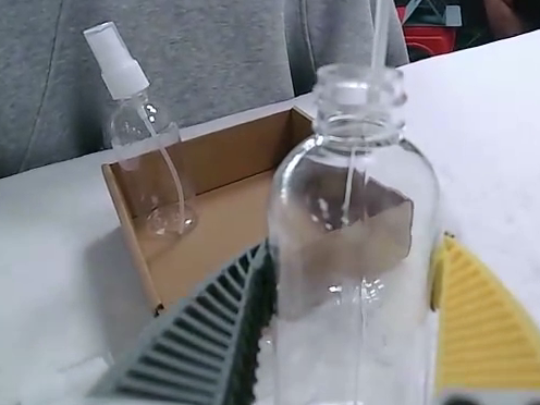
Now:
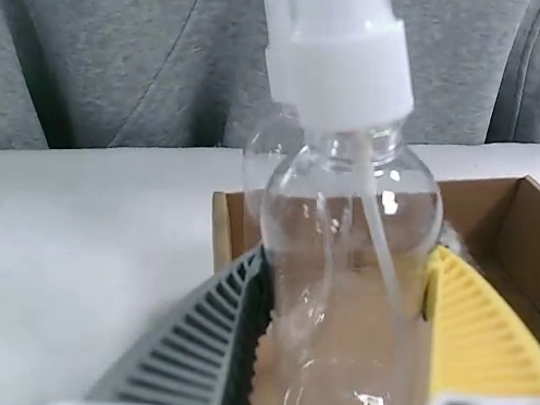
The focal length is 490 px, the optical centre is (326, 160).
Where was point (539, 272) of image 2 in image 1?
hidden
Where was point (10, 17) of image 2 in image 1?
out of view
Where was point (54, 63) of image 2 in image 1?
out of view
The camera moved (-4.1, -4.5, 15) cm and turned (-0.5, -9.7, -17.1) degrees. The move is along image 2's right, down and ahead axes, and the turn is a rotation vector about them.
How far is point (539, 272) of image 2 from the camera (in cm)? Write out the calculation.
Match in image 1: hidden, so can't triangulate
Depth by eye ~ 26.2 cm
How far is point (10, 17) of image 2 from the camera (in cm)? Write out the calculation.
Match in image 1: out of view, so can't triangulate
Depth by eye ~ 35.6 cm
